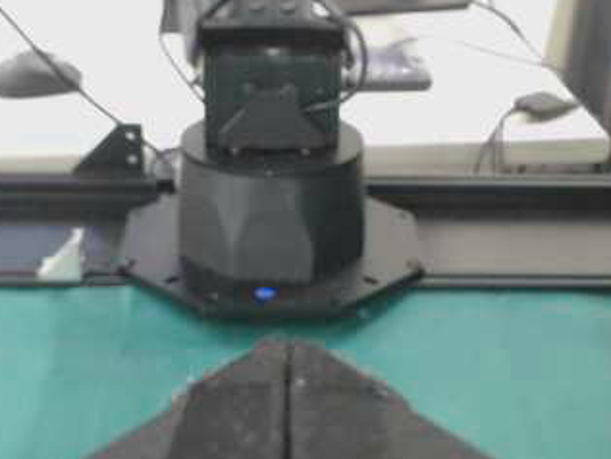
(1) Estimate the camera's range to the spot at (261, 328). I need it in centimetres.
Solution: 76.0 cm
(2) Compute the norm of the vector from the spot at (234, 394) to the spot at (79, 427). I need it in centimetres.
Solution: 55.3 cm
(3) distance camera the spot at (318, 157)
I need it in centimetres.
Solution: 75.9 cm
